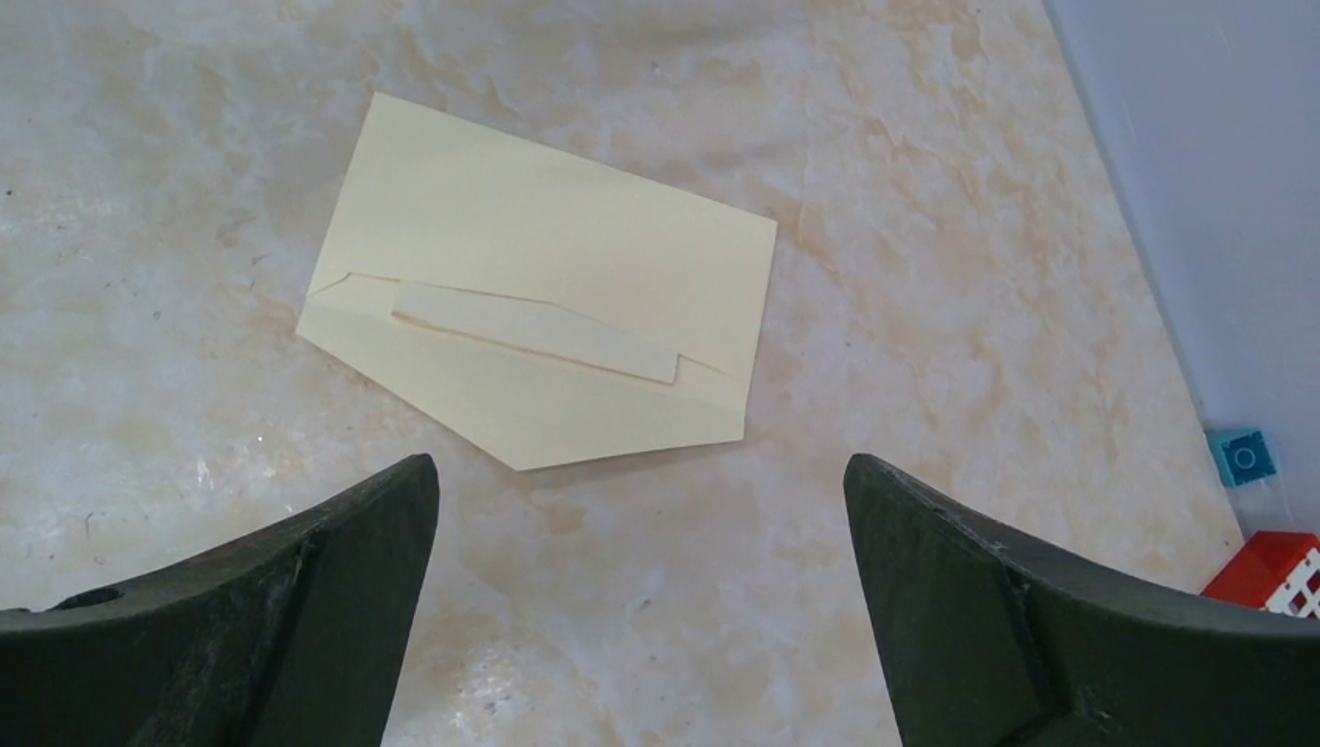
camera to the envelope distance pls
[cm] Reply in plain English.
That's 34.0 centimetres.
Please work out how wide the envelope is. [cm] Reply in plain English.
Best guess: 22.1 centimetres.
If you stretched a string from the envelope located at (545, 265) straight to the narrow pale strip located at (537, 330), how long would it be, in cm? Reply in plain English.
Approximately 3.4 centimetres.
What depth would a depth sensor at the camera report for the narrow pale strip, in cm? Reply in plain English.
33.4 centimetres.
